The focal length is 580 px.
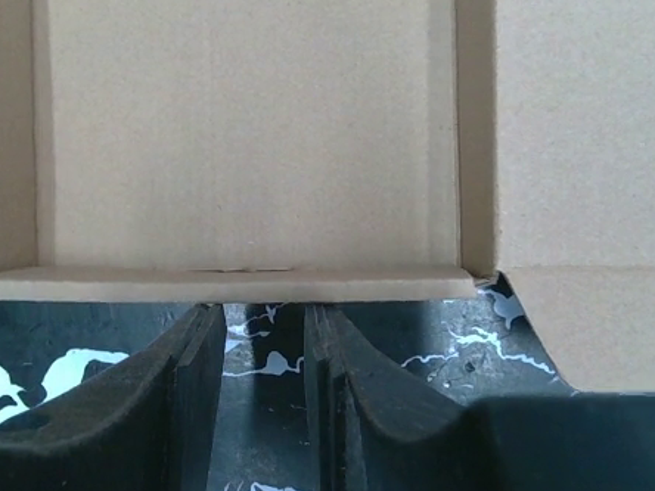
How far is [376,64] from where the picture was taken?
16.7cm

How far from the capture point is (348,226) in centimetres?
16.7

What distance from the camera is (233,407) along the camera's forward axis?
0.571ft

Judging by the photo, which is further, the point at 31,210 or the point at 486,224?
the point at 31,210

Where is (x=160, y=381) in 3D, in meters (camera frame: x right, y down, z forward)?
(-0.026, 0.021, 0.089)

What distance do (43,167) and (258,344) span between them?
0.088m

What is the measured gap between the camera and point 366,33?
0.548ft

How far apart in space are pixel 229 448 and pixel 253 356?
0.030 m

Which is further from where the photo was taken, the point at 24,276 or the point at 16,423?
the point at 24,276

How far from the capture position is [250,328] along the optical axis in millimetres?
173

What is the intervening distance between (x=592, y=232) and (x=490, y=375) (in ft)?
0.167

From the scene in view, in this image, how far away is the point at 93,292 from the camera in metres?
0.147

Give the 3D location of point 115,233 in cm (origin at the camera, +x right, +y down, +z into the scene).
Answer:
(-6.6, -0.4, 17.6)

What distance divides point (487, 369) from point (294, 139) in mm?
85

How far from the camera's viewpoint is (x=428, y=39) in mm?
165

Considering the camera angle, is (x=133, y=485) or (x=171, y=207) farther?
(x=171, y=207)

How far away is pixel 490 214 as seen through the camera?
5.46 inches
